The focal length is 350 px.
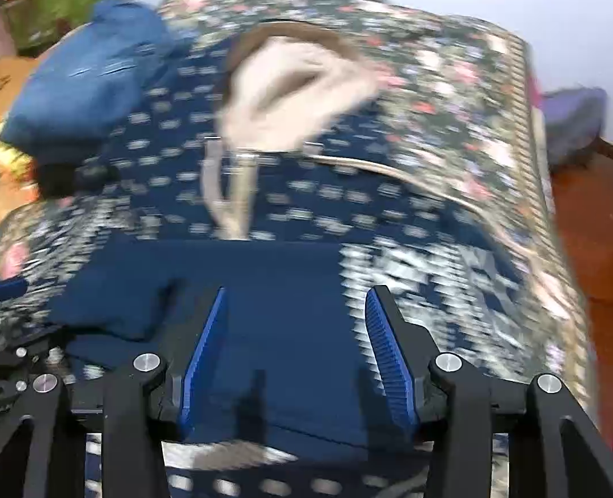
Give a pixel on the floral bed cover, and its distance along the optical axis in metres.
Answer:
[447, 59], 0.510 metres

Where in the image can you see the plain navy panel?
(247, 288)

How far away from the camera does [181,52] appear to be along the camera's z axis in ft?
1.17

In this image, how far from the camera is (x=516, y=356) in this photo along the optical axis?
0.21 m

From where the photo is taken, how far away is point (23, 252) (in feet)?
1.08

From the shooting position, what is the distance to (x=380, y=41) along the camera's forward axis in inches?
20.29

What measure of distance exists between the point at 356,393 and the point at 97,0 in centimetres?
179.9

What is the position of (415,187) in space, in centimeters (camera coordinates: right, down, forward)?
(8.7, -4.7, 26.9)

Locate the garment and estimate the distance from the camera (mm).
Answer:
[304, 185], 277 mm

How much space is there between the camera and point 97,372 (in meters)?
0.21

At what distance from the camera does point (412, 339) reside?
0.296ft

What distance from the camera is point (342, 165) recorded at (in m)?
0.27

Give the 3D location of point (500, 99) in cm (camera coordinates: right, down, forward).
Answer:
(33.6, -24.4, 49.7)

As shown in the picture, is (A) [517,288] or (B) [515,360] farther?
(A) [517,288]

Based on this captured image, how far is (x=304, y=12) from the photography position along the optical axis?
55.0 cm

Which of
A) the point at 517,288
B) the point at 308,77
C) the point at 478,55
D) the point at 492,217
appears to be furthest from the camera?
the point at 478,55

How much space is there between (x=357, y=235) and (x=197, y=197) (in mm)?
144

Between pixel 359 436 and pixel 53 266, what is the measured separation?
30.0 centimetres

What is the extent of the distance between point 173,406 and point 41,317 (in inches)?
10.09

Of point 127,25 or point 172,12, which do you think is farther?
point 172,12
